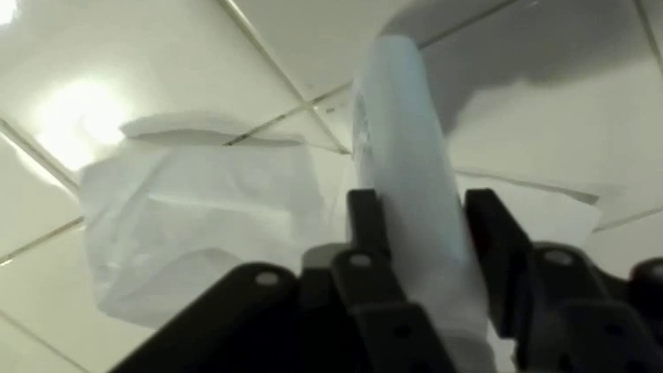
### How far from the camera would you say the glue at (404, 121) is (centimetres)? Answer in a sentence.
Seen from the camera, the glue at (404, 121) lies at a depth of 18.1 centimetres.

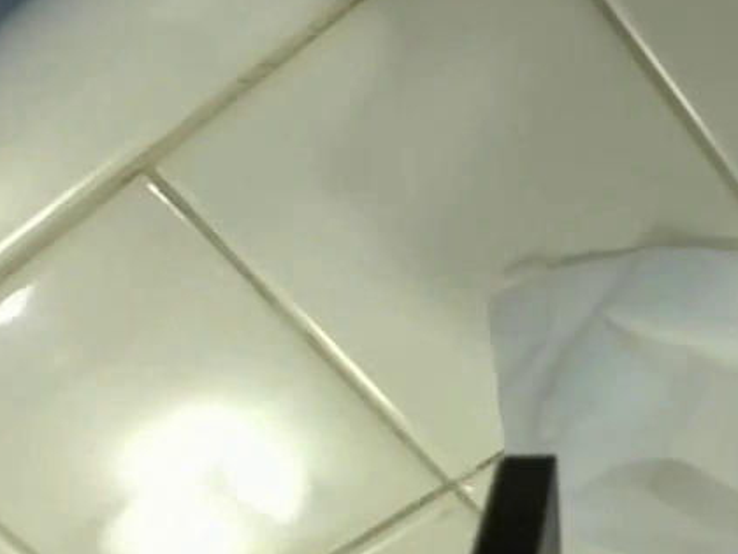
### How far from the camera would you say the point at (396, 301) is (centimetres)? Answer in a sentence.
Seen from the camera, the point at (396, 301) lies at a depth of 33.5 centimetres.

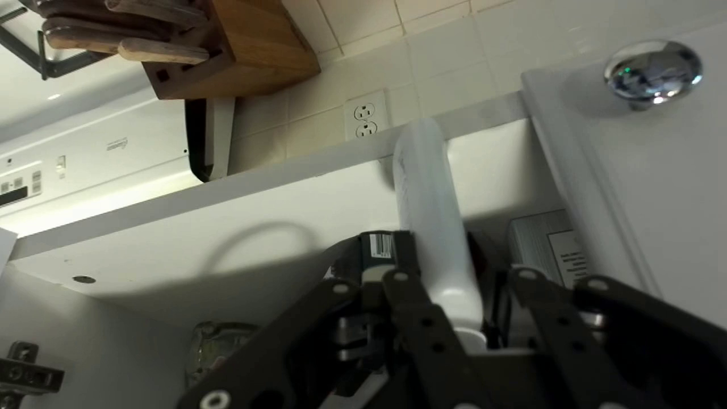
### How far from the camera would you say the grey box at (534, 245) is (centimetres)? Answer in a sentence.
Seen from the camera, the grey box at (534, 245) lies at a depth of 28.5 centimetres.

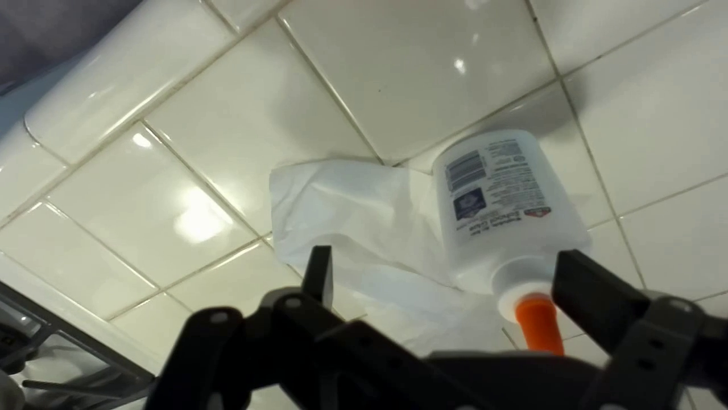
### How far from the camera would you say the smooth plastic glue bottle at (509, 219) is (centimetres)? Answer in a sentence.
Seen from the camera, the smooth plastic glue bottle at (509, 219) lies at a depth of 19.6 centimetres.

